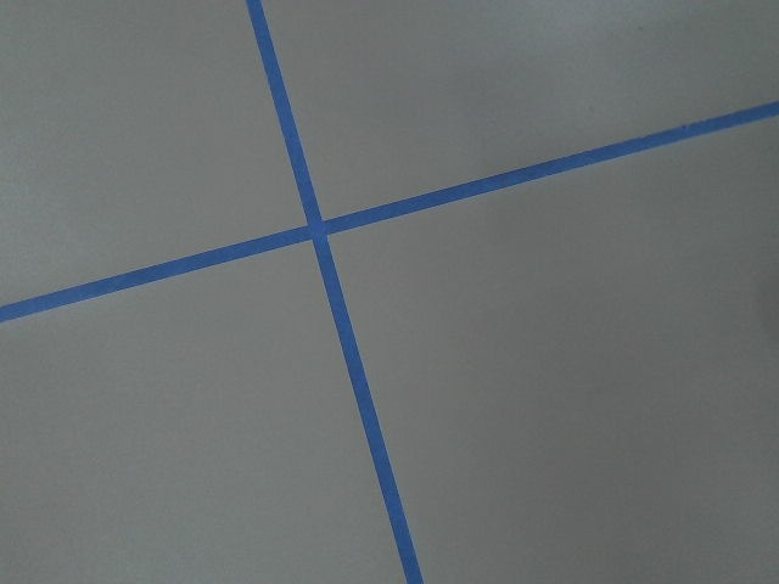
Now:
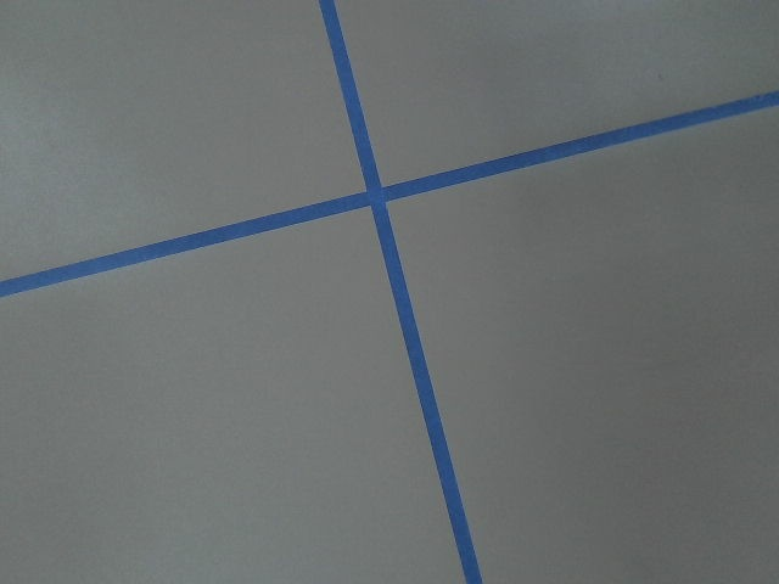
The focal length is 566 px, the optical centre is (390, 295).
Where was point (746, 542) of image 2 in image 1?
[683, 555]
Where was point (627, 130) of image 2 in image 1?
[558, 162]
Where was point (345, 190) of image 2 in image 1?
[285, 224]
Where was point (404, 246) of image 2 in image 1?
[346, 278]
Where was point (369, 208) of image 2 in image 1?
[310, 242]
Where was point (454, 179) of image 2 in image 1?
[394, 211]
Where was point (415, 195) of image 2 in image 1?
[356, 227]
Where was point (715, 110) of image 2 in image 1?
[640, 141]
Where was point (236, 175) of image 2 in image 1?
[175, 211]
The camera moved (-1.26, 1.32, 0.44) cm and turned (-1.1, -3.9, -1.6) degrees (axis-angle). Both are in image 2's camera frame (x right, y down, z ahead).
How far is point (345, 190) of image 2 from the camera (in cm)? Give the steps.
Same point in image 1: (285, 224)
Lens distortion: small
Without the rotation = (285, 224) rotated by (1.1, 3.9, 1.6) degrees = (326, 211)
Shift in y = 211 - 190 = 21 px
Pixels from centre = 211 - 295 = -84 px
Depth = (focal length * move down - pixels from centre * move ahead) / shift = (566 * 1.32 - (-84) * 0.44) / 21 = (747.12 - (-36.96)) / 21 = 784.08 / 21 = 37.3 cm
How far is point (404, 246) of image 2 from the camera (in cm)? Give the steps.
Same point in image 1: (346, 278)
Lens distortion: small
Without the rotation = (346, 278) rotated by (1.1, 3.9, 1.6) degrees = (385, 266)
Shift in y = 266 - 246 = 20 px
Pixels from centre = 266 - 295 = -29 px
Depth = (focal length * move down - pixels from centre * move ahead) / shift = (566 * 1.32 - (-29) * 0.44) / 20 = (747.12 - (-12.76)) / 20 = 759.88 / 20 = 38.0 cm
